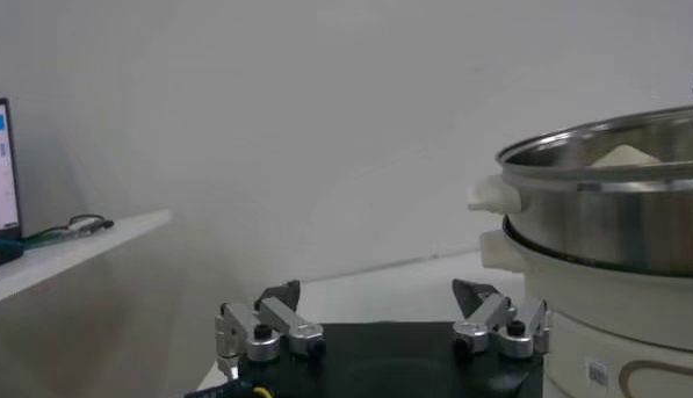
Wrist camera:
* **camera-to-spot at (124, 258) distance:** 82.3 cm
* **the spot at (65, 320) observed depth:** 87.1 cm
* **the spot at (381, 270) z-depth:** 75.1 cm
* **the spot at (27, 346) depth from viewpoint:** 89.4 cm
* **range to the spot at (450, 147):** 70.2 cm
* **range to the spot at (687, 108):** 41.8 cm
